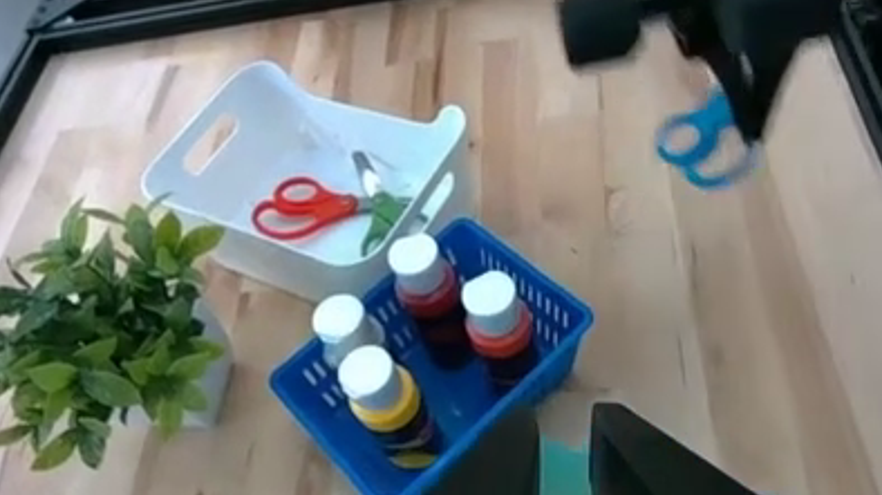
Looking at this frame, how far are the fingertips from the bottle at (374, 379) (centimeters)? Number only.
24.3

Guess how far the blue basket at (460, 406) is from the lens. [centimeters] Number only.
43.7

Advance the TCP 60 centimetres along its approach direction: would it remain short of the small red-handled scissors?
No

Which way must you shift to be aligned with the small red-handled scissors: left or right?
left

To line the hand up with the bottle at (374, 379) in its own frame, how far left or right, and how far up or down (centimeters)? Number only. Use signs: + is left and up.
(6.9, -9.4)

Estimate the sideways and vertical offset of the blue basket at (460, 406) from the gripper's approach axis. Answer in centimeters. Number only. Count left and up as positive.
(3.4, -15.1)

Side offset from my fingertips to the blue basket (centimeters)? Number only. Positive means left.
3.4

